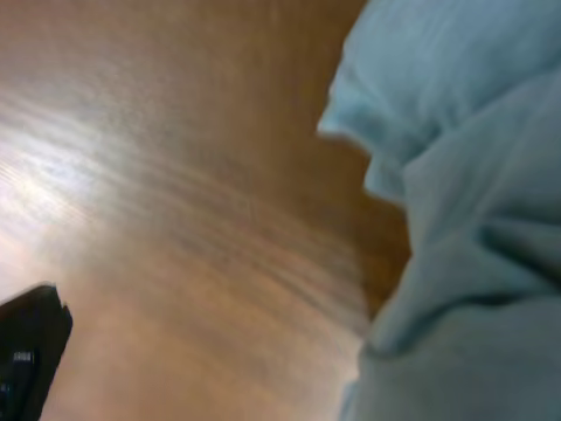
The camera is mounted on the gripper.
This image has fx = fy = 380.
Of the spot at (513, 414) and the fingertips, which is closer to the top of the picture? The fingertips are nearer the top of the picture than the spot at (513, 414).
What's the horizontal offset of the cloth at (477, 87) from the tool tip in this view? Approximately 7.1 cm right.
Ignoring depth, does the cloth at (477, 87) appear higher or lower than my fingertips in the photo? In the photo, the cloth at (477, 87) appears higher than the fingertips.
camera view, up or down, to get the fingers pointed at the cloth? Needs to go up.
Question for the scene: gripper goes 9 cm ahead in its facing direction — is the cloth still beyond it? no
